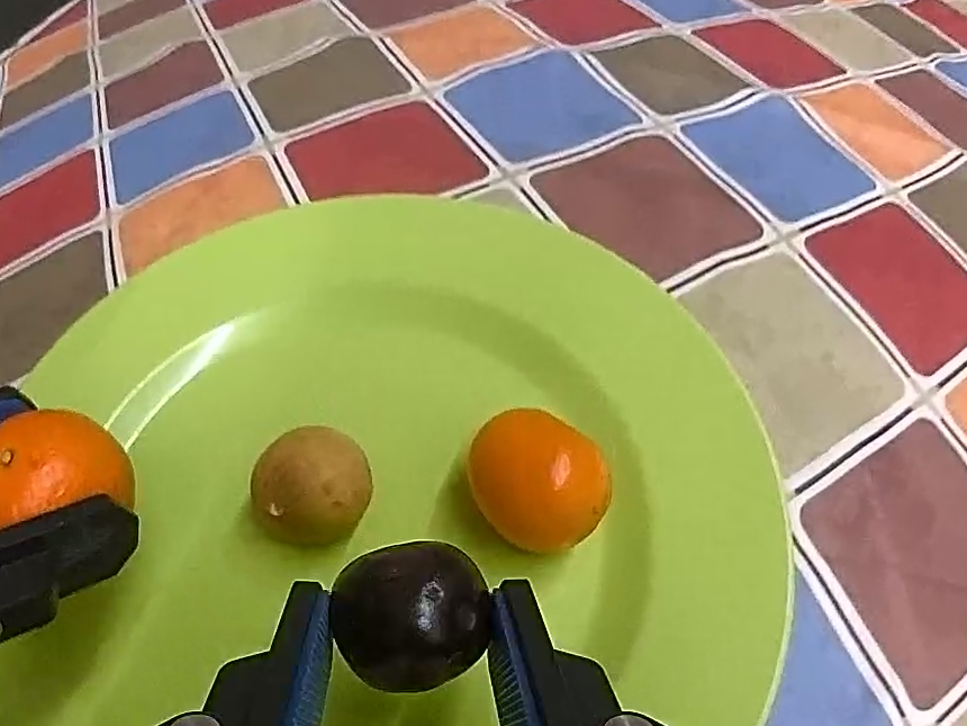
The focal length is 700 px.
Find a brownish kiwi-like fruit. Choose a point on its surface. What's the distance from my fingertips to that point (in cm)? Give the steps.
Where the fingertips would meet: at (416, 606), depth: about 12.9 cm
Brownish kiwi-like fruit: at (312, 485), depth: about 15.7 cm
Ahead = object depth - fingertip depth = 15.7 - 12.9 = 2.8 cm
Right of the fingertips: about -2.4 cm
Down from the fingertips: about -2.0 cm
Total distance = sqrt(ahead^2 + right^2 + down^2) = sqrt(2.8^2 + (-2.4)^2 + (-2.0)^2) = 4.2 cm
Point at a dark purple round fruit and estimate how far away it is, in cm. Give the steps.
Location: (413, 616)
Opposite edges: (388, 545), (436, 687)
Apparent span = sqrt((436 - 388)^2 + (687 - 545)^2) = 150 px
Actual span: about 2.6 cm
Distance = focal length * actual span / apparent span = 700 * 2.6 / 150 = 12.1 cm
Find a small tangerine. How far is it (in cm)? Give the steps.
Location: (538, 478)
Opposite edges: (470, 441), (600, 523)
Apparent span = sqrt((600 - 470)^2 + (523 - 441)^2) = 154 px
Actual span: about 3.5 cm
Distance = focal length * actual span / apparent span = 700 * 3.5 / 154 = 15.9 cm
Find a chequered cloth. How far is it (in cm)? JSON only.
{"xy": [623, 113], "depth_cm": 27.0}
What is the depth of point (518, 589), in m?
0.115
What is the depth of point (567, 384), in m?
0.183
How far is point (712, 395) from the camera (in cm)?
16.6
